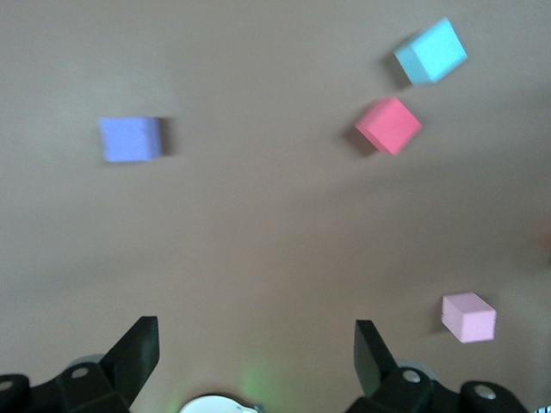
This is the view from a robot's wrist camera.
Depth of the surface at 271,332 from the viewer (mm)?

The depth is 639 millimeters.

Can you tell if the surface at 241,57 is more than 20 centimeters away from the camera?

Yep

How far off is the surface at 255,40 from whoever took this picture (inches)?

Looks like 20 inches.

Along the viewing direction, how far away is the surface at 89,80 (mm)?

493 millimeters, roughly.

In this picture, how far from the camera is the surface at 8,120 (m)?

The surface at 8,120 sits about 0.50 meters away.

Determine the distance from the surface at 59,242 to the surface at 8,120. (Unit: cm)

roughly 20 centimeters

